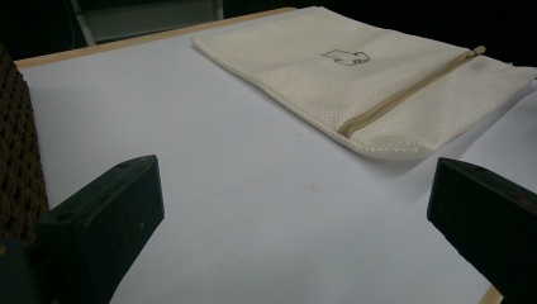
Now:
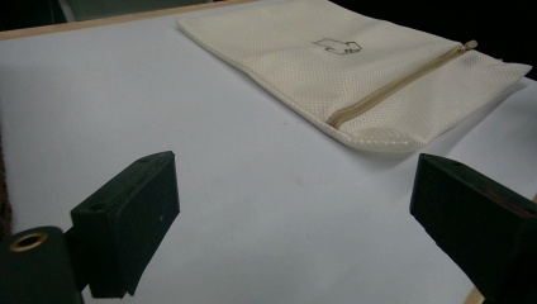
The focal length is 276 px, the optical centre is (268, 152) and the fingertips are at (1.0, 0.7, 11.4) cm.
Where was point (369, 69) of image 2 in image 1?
[377, 78]
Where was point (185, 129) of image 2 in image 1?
[200, 142]
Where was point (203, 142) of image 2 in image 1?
[217, 153]
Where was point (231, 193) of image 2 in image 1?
[245, 201]
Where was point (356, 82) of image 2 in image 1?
[365, 92]
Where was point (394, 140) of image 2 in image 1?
[404, 147]
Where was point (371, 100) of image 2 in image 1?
[381, 109]
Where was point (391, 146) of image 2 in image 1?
[402, 153]
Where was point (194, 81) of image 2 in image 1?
[210, 96]
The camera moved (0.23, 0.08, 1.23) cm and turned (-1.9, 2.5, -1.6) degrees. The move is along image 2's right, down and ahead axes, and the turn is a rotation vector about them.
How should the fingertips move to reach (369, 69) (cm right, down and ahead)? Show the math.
In image 1: (377, 78)
Lens distortion: small
With the camera's turn undone = (377, 78) rotated by (1.9, -2.5, 1.6) degrees = (366, 72)
Parallax in x = 366 − 369 = -3 px, too small to triangulate
Depth by eye ≈ 32.9 cm
Right of the camera = (x − centre x) × depth ÷ focal length = (369 − 268) × 32.9 ÷ 276 = 12.0 cm
Down from the camera = (y − centre y) × depth ÷ focal length = (69 − 152) × 32.9 ÷ 276 = -9.9 cm
Offset = (right, down, depth) − fingertips = (12.0, -9.9, 32.9) − (1.0, 0.7, 11.4) = (11.0, -10.6, 21.5) cm
Is that point where the fingertips would close? no
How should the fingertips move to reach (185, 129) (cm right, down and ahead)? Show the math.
In image 1: (200, 142)
Lens distortion: small
With the camera's turn undone = (200, 142) rotated by (1.9, -2.5, 1.6) degrees = (187, 131)
Parallax in x = 187 − 185 = 2 px, too small to triangulate
Depth by eye ≈ 24.8 cm
Right of the camera = (x − centre x) × depth ÷ focal length = (185 − 268) × 24.8 ÷ 276 = -7.5 cm
Down from the camera = (y − centre y) × depth ÷ focal length = (129 − 152) × 24.8 ÷ 276 = -2.1 cm
Offset = (right, down, depth) − fingertips = (-7.5, -2.1, 24.8) − (1.0, 0.7, 11.4) = (-8.5, -2.8, 13.4) cm
Is that point where the fingertips would close? no
